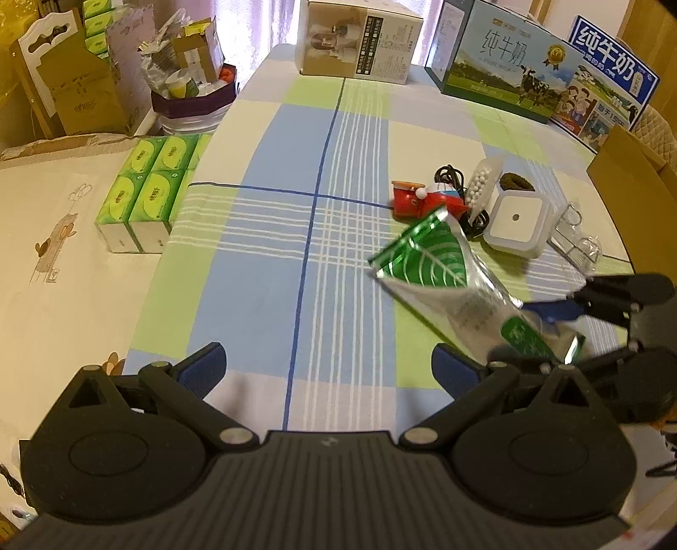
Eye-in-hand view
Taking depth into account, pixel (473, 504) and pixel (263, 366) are 18.2 cm apart.
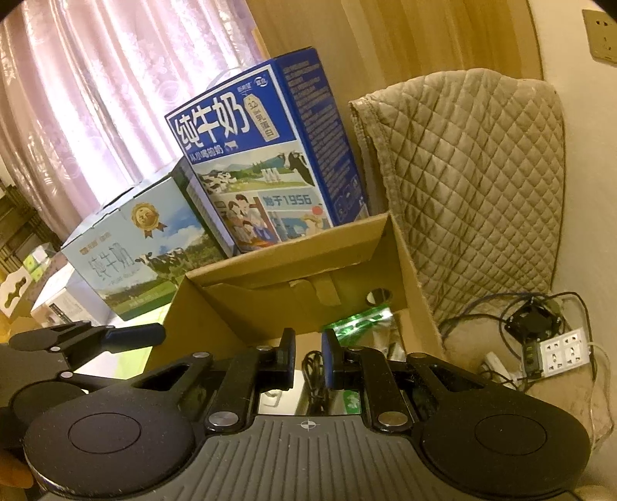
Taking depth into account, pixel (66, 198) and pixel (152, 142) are 73.3 cm apart.
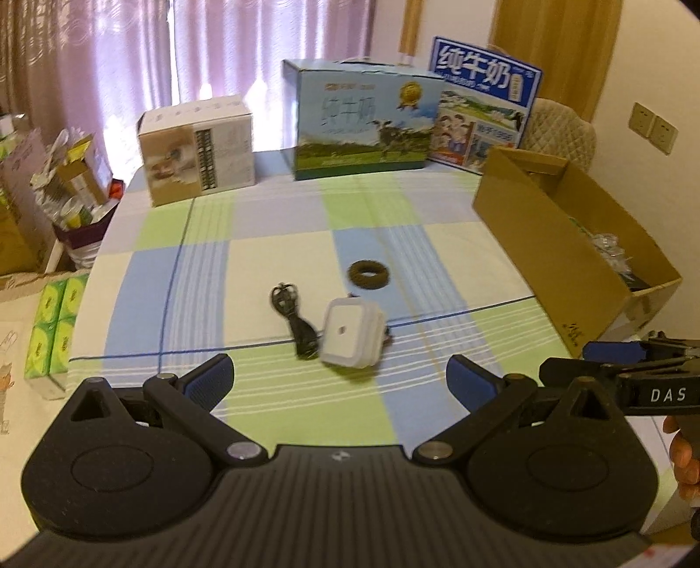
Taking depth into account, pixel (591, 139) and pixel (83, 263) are 168.8 cm apart.
